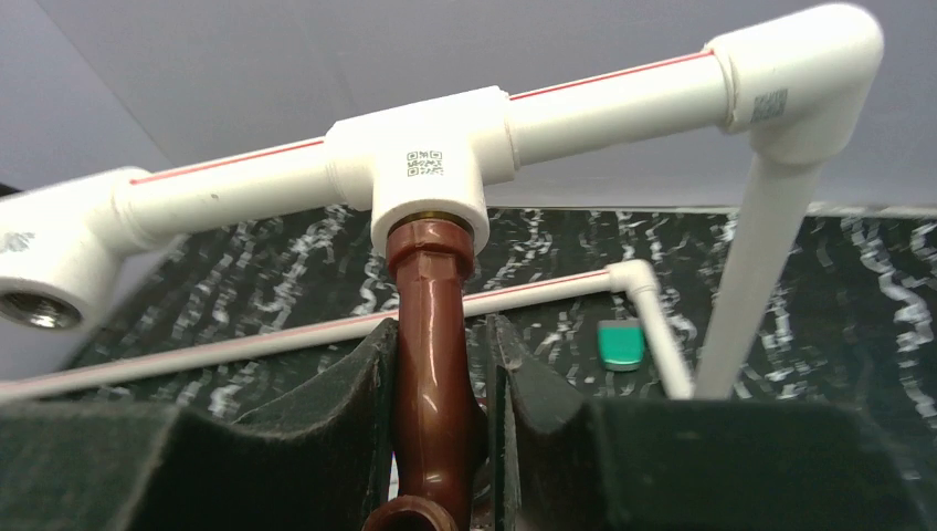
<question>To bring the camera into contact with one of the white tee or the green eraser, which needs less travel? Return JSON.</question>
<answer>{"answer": "the white tee"}</answer>
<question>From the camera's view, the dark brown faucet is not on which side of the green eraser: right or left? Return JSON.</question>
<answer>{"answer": "right"}</answer>
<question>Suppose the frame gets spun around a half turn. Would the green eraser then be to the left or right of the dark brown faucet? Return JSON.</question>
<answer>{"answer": "left"}</answer>
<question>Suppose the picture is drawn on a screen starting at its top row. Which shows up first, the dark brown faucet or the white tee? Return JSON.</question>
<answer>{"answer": "the white tee"}</answer>
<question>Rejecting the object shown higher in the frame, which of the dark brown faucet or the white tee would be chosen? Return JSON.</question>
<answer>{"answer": "the dark brown faucet"}</answer>
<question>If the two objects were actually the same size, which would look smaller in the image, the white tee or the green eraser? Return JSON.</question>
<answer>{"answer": "the green eraser"}</answer>
